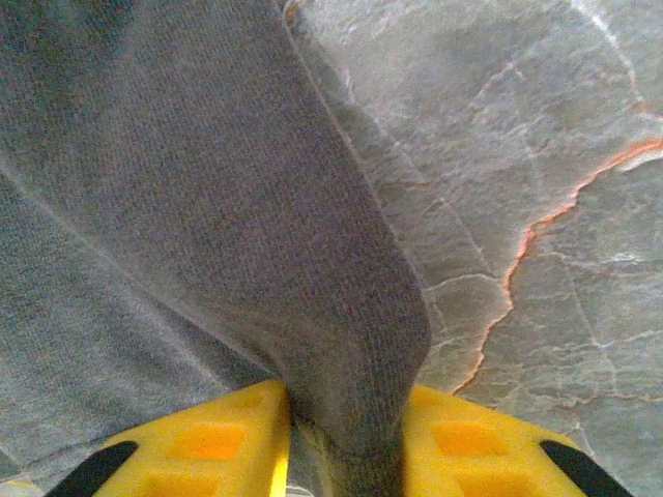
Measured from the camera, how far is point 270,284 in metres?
0.084

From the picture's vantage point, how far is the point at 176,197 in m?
0.089

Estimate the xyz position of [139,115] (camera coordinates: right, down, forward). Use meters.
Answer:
(-0.043, -0.028, 0.088)

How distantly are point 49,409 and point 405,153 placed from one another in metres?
0.141

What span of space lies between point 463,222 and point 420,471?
0.144 ft

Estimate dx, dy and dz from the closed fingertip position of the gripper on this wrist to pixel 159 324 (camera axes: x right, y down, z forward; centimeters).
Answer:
(-4.9, -1.3, 1.7)

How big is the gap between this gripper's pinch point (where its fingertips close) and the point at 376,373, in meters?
0.020

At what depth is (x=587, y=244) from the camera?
0.072 metres

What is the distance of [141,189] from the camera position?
91 millimetres

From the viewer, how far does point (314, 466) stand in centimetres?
9.7

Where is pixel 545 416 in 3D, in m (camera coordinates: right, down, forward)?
(0.045, 0.037, 0.086)

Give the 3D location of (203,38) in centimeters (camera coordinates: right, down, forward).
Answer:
(-2.6, -4.1, 8.0)

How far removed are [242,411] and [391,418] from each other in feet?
0.093

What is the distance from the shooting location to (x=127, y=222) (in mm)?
93

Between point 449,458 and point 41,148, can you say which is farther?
point 41,148

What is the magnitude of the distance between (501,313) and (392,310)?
0.074 ft

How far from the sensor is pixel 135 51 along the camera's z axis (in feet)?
0.280

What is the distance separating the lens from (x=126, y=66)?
8.7cm

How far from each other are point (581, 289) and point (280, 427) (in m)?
0.063

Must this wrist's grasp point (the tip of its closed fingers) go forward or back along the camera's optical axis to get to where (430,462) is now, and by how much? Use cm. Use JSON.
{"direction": "back", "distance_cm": 3.4}

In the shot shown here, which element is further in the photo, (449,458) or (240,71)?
(240,71)

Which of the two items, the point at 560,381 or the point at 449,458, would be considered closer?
the point at 449,458

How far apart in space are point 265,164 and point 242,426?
0.164 feet

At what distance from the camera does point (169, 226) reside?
90 mm

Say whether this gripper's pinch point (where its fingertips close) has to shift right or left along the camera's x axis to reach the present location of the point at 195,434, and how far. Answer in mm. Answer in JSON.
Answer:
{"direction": "left", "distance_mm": 25}
